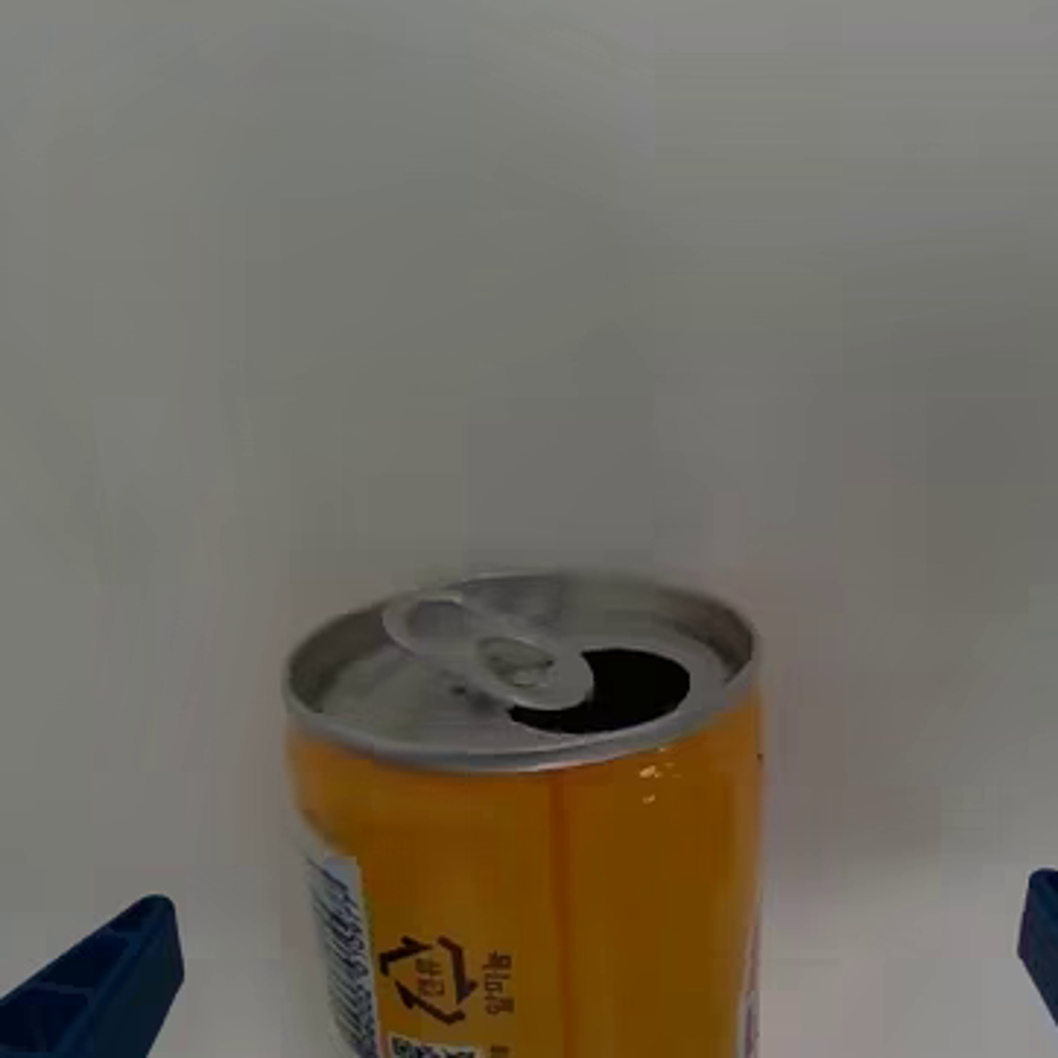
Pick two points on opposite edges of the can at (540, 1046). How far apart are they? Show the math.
Real size ≈ 4.6 cm
Edge pixels: (343, 1046), (755, 1046)
Size in pixels = 755 - 343 = 412 px
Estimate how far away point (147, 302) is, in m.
0.145
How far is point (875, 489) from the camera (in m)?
0.144
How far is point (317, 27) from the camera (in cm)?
13.3
